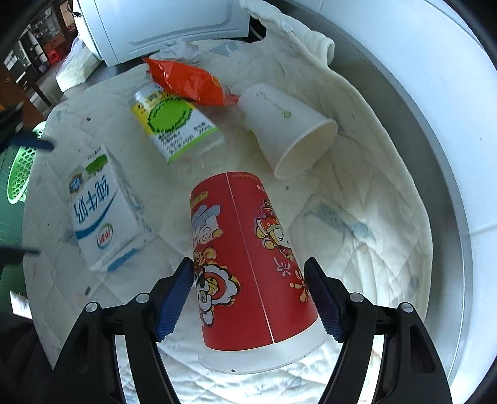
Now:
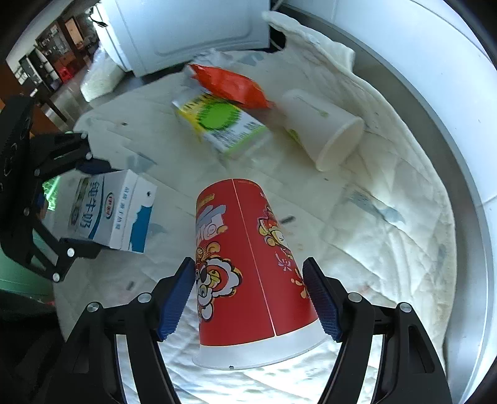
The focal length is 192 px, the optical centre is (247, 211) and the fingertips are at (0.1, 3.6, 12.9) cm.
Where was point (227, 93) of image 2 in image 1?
[180, 90]
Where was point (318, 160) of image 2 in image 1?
[277, 166]
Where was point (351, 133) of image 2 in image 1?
[320, 136]
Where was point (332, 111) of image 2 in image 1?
[297, 111]
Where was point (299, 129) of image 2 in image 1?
[258, 130]
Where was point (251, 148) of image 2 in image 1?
[201, 152]
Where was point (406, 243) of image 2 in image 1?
[375, 263]
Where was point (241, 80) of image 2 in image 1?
[197, 75]
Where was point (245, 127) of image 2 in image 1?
[194, 129]
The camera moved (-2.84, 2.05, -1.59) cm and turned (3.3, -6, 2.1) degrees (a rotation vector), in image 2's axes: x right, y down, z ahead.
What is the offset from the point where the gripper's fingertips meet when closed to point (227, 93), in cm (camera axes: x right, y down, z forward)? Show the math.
Same point in image 1: (180, 90)
Lens distortion: too large to triangulate
Depth by eye ~ 16.7 cm
Right of the camera ~ -2.1 cm
Down from the camera ~ -11.9 cm
From the fingertips = (right, down, depth) - fingertips = (-2.1, -11.9, 16.7) - (0.1, 3.6, 12.9) = (-2.2, -15.5, 3.8) cm
Between the fingers? no
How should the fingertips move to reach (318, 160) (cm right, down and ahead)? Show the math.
Same point in image 1: (277, 166)
Lens distortion: too large to triangulate
Depth by eye ~ 16.0 cm
Right of the camera ~ 6.4 cm
Down from the camera ~ -4.6 cm
From the fingertips = (right, down, depth) - fingertips = (6.4, -4.6, 16.0) - (0.1, 3.6, 12.9) = (6.3, -8.2, 3.1) cm
Between the fingers? no
